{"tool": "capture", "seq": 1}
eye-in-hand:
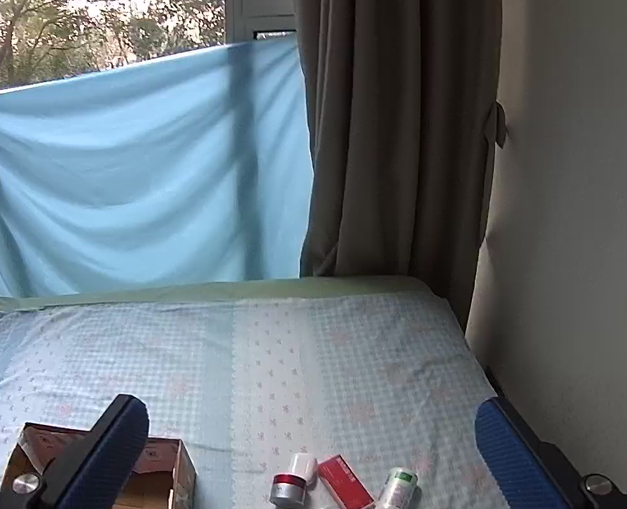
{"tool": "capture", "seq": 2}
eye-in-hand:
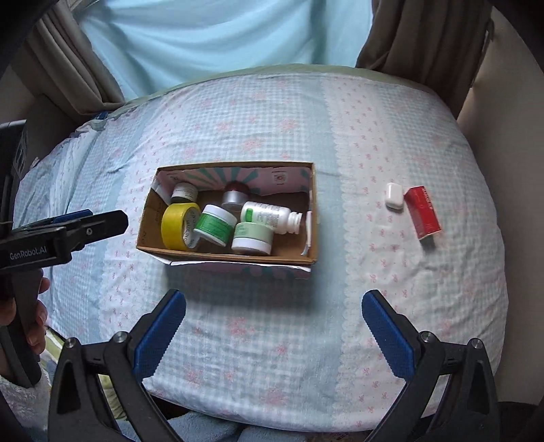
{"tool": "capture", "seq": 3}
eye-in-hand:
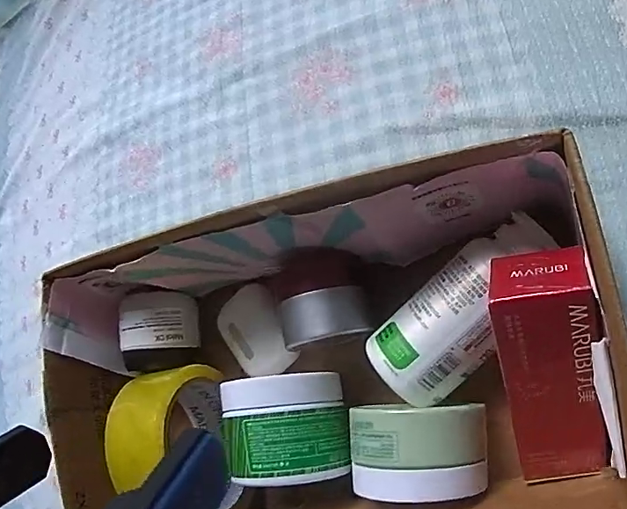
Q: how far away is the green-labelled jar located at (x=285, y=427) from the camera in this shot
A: 0.260 meters.
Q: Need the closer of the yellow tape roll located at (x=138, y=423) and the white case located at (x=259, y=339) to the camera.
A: Looks like the yellow tape roll.
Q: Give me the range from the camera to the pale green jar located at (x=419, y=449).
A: The pale green jar located at (x=419, y=449) sits about 0.227 meters away.
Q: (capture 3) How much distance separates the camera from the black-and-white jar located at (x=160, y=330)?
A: It's 0.326 meters away.
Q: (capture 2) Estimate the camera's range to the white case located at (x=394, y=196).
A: Estimated at 0.377 meters.
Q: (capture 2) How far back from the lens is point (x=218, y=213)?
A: Approximately 0.360 meters.
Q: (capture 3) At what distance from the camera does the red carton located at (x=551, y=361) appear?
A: The red carton located at (x=551, y=361) sits about 0.197 meters away.
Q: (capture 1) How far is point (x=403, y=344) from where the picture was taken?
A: Roughly 0.826 meters from the viewpoint.
